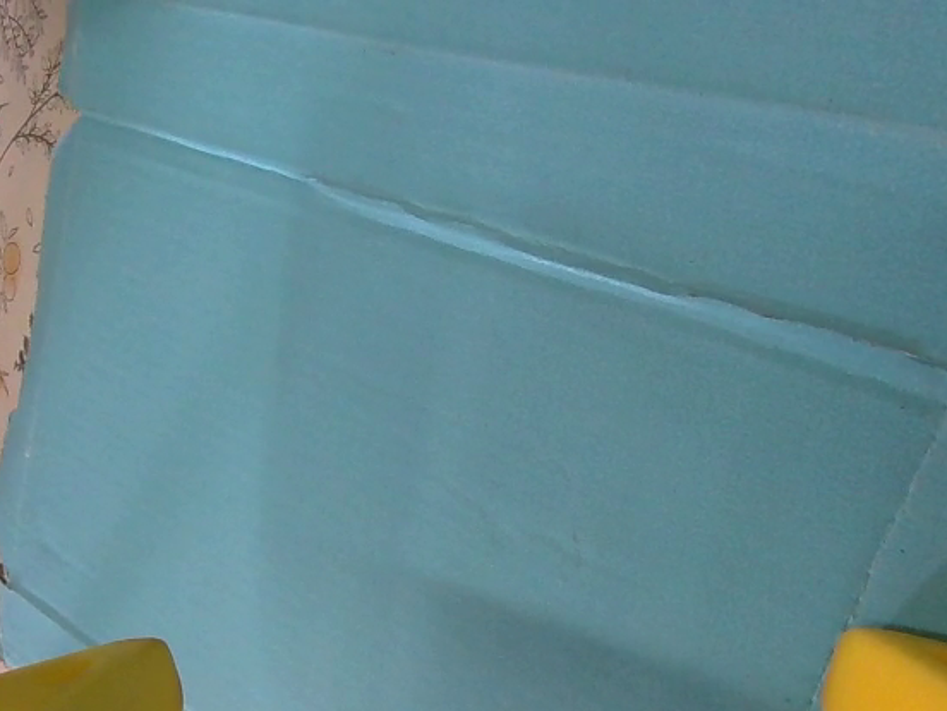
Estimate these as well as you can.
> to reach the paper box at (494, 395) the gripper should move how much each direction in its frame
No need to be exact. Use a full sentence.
The displacement from the fingertips to the paper box in the end-effector frame is 0in left, 1in up and 2in forward.
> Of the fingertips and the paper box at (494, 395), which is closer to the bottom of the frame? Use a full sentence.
The fingertips are nearer the bottom of the frame than the paper box at (494, 395).
